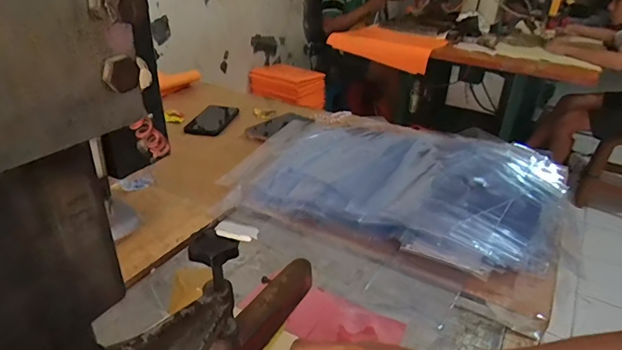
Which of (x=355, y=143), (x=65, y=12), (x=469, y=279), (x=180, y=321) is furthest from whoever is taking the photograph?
(x=355, y=143)

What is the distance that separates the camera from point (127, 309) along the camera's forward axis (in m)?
0.49

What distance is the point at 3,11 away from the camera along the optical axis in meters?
0.12

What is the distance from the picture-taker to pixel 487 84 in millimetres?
2591

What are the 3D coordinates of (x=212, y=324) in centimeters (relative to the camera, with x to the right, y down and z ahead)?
(-7.0, 10.6, 29.9)

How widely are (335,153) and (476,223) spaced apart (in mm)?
295

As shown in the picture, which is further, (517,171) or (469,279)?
(517,171)

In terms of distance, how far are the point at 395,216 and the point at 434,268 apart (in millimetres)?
85

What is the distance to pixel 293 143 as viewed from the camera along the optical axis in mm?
796

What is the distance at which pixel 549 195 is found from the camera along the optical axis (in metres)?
0.71

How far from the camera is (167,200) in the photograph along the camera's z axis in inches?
26.68

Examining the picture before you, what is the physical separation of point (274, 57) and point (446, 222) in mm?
2269

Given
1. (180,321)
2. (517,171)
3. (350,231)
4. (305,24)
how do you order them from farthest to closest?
(305,24), (517,171), (350,231), (180,321)

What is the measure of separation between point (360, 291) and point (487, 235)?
0.18 meters

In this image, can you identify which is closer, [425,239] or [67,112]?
[67,112]

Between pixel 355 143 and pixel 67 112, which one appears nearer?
pixel 67 112

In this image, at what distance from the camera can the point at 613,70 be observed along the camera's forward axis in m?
2.20

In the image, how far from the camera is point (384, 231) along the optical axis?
1.898 ft

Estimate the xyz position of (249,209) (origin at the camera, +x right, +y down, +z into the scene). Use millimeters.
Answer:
(-96, 54, 656)

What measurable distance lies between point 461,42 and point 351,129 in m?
1.59

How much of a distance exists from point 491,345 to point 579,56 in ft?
7.51

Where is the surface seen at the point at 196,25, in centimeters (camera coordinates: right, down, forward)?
(-55.4, -72.6, 205.3)

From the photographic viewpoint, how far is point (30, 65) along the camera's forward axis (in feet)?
0.42
